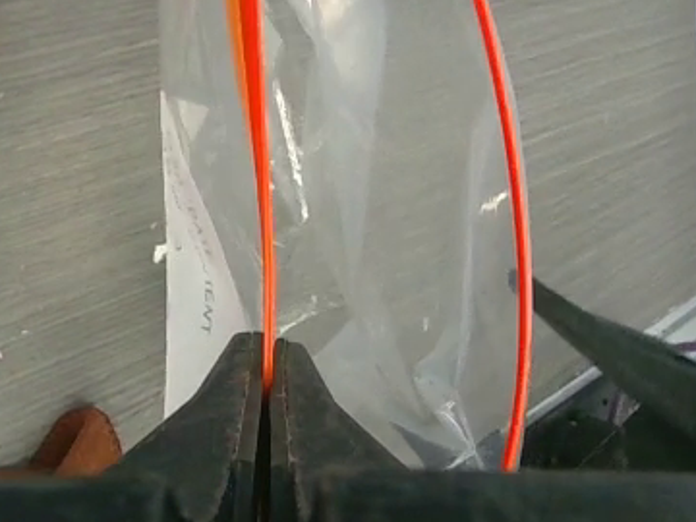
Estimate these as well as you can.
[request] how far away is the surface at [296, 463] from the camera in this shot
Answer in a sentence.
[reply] The photo places the surface at [296, 463] at a depth of 8.4 cm.
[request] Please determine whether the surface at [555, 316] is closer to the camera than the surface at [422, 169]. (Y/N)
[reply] Y
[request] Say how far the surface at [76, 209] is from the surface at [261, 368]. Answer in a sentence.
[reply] distance from the surface at [76, 209] to the surface at [261, 368] is roughly 21.5 cm
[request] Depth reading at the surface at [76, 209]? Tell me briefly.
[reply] The depth of the surface at [76, 209] is 30.9 cm.
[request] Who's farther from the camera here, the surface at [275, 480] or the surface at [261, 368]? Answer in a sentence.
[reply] Looking at the surface at [275, 480] and the surface at [261, 368], the one further back is the surface at [261, 368].
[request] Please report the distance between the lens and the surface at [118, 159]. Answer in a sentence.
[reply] The surface at [118, 159] has a depth from the camera of 32.0 cm.
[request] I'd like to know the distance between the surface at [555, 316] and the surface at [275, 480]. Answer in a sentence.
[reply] The actual distance between the surface at [555, 316] and the surface at [275, 480] is close to 17.7 cm.
